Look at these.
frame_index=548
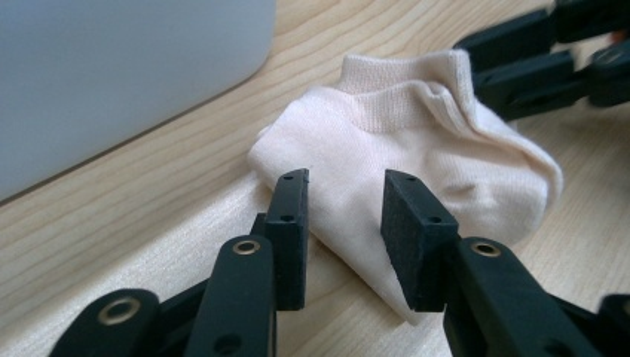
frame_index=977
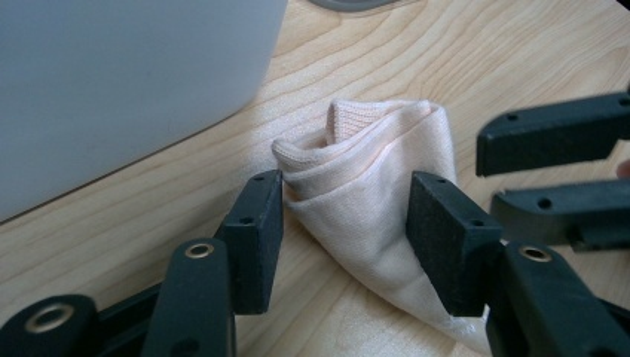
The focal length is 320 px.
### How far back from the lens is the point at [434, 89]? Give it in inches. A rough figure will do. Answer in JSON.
{"answer_in": 7}

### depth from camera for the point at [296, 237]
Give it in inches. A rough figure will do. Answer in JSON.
{"answer_in": 5}

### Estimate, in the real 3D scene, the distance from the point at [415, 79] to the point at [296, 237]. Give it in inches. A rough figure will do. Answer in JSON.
{"answer_in": 5}

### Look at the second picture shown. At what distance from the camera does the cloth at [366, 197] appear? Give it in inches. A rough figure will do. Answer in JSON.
{"answer_in": 3}

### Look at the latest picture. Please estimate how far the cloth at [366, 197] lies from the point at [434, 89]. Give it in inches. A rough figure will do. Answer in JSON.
{"answer_in": 5}

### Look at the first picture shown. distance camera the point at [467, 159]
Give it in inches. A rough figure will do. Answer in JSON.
{"answer_in": 4}

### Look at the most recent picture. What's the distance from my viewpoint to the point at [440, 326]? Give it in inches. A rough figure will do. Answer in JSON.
{"answer_in": 4}

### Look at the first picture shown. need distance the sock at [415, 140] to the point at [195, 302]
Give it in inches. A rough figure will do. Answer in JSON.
{"answer_in": 3}

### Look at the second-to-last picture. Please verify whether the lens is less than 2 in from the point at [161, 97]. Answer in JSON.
{"answer": false}

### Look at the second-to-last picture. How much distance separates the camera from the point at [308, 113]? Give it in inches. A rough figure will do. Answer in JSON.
{"answer_in": 4}

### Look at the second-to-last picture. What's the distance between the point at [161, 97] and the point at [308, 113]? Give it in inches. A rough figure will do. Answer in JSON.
{"answer_in": 2}

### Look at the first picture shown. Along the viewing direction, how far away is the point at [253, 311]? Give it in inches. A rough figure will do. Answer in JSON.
{"answer_in": 2}

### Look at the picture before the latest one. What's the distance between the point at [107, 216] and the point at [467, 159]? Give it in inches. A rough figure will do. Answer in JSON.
{"answer_in": 5}

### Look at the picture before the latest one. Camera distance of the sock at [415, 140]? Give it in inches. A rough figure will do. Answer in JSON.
{"answer_in": 5}

